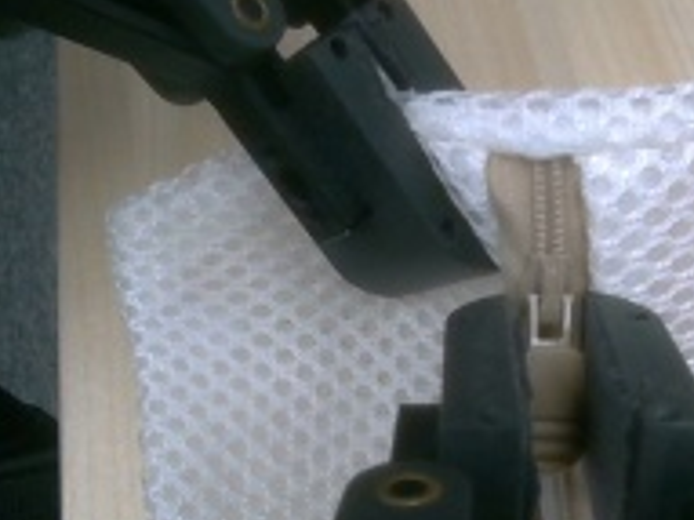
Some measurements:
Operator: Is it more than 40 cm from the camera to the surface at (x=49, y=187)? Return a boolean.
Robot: true
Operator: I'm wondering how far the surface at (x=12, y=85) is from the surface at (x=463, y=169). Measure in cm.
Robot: Best guess: 106.9 cm.
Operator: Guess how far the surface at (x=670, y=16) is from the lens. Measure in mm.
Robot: It's roughly 165 mm from the lens.
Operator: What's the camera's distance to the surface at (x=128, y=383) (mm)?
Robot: Roughly 158 mm.
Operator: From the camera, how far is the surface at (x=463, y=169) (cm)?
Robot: 10.8 cm or so.
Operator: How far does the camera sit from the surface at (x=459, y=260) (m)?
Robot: Close to 0.102 m.
